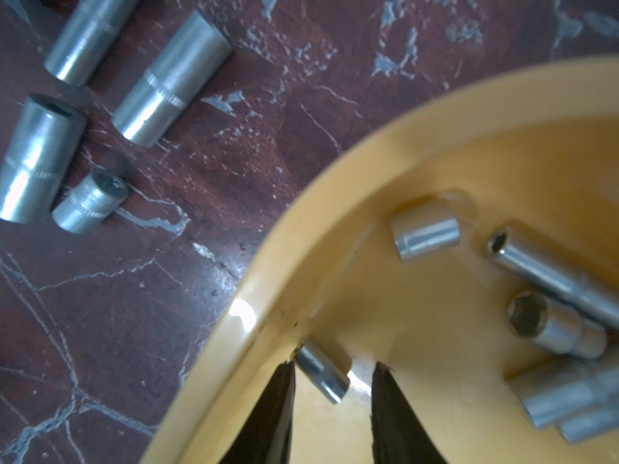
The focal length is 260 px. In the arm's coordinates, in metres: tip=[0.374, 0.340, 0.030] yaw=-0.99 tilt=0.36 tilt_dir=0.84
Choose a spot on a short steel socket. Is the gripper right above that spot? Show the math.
Short steel socket: at (322, 376)
Going straight down, the gripper lands at: (333, 366)
Offset right in the image ≈ -0.004 m
Offset up in the image ≈ -0.003 m
Image right, in the arm's axes = (cos(yaw), sin(yaw)) = (cos(-0.99), sin(-0.99)) = (0.549, -0.836)
Image up, in the arm's axes = (-sin(yaw), cos(yaw)) = (0.836, 0.549)
Move = offset right · image right + offset up · image up = -0.004 · (0.549, -0.836) + (-0.003) · (0.836, 0.549) = (-0.005, 0.002) m
New position = tip + move = (0.374, 0.340) + (-0.005, 0.002) = (0.369, 0.342) m
Length of the move = √((-0.005)² + 0.002²) = 0.005 m
Lined up (within 0.02 m)? 0.005 < 0.02, so yes
